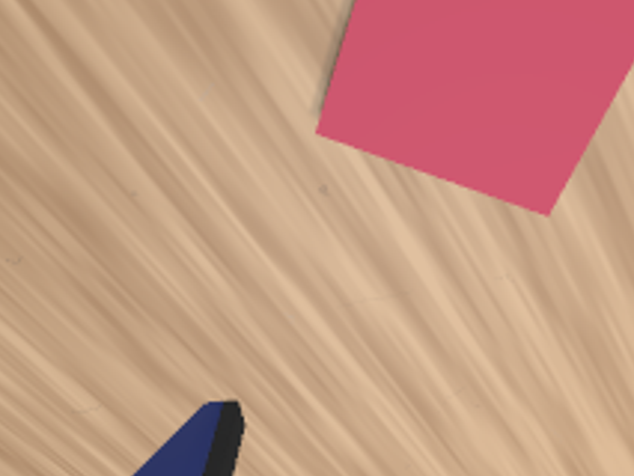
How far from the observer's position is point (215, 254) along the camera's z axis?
0.242 meters

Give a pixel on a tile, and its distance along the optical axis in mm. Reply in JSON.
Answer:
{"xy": [486, 40], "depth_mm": 187}

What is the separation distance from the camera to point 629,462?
267 millimetres

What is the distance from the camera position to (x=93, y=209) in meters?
0.240

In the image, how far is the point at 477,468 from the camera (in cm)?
27.9
